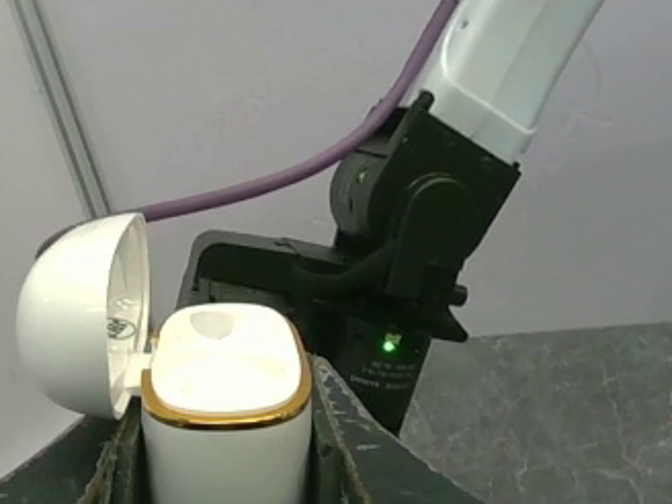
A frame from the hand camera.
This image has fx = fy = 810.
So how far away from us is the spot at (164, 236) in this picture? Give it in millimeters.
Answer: Roughly 1012 millimeters.
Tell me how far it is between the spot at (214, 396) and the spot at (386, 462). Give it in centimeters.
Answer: Around 2.4 centimeters.
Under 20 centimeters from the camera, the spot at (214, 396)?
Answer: yes
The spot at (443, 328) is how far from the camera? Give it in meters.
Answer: Around 0.383 meters.
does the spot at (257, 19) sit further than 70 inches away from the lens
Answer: no
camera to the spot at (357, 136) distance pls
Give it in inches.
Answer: About 15.3 inches.
